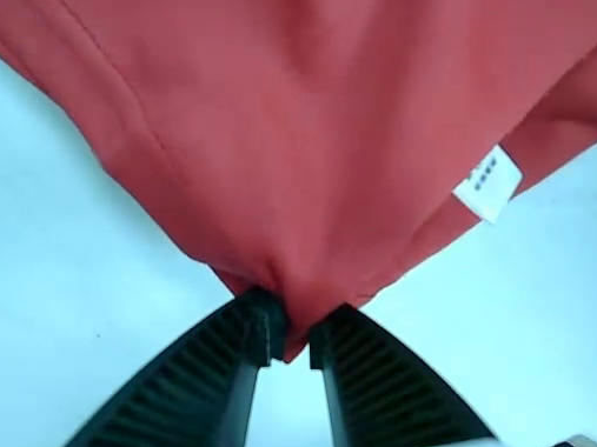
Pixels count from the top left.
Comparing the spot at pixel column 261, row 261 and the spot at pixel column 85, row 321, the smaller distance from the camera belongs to the spot at pixel column 261, row 261.
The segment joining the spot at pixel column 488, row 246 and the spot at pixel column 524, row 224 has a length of 0.014 m.
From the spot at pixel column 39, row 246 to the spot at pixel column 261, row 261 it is 0.092 m.
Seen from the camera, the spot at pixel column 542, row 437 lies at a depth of 0.211 m.
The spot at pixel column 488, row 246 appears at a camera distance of 0.178 m.
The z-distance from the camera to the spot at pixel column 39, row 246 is 0.181 m.
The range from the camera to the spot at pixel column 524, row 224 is 0.174 m.
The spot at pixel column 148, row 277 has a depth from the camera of 0.186 m.
